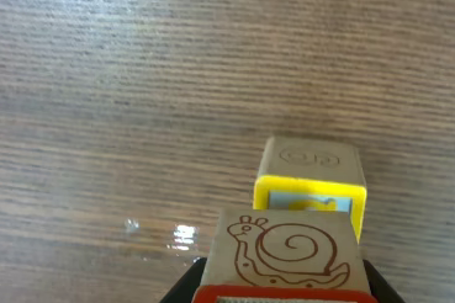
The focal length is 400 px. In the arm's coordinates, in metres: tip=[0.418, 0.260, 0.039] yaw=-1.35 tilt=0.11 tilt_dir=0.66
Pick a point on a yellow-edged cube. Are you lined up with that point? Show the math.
Yellow-edged cube: pixel (311, 177)
Where the gripper would land: (291, 183)
Gap right in the picture ~ 0.007 m
Gap up in the picture ~ 0.016 m
Picture right, in the arm's axes = (cos(yaw), sin(yaw)) = (cos(-1.35), sin(-1.35)) = (0.219, -0.976)
Picture up, in the arm's axes = (-sin(yaw), cos(yaw)) = (0.976, 0.219)
Move = gap right * picture right + gap up * picture up = 0.007 * (0.219, -0.976) + 0.016 * (0.976, 0.219) = (0.017, -0.003) m
New position = tip + move = (0.418, 0.260) + (0.017, -0.003) = (0.435, 0.257) m
Distance to move = sqrt(0.017**2 + (-0.003)**2) = 0.017 m
Lined up (within 0.02 m)? 0.017 < 0.02, so yes
